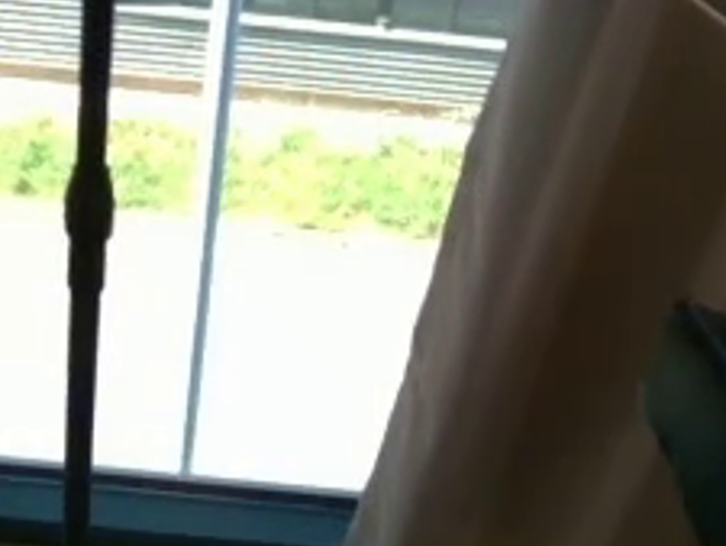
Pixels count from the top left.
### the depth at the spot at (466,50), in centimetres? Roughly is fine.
Approximately 117 cm.

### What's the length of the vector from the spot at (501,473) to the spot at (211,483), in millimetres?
Estimated: 477 mm.

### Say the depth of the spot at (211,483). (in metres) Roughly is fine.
Estimated at 1.50 m.

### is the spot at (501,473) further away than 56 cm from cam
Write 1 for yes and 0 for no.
1

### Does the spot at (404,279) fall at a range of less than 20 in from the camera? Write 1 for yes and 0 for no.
0

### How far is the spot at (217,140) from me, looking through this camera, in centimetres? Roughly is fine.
The camera is 120 cm from the spot at (217,140).

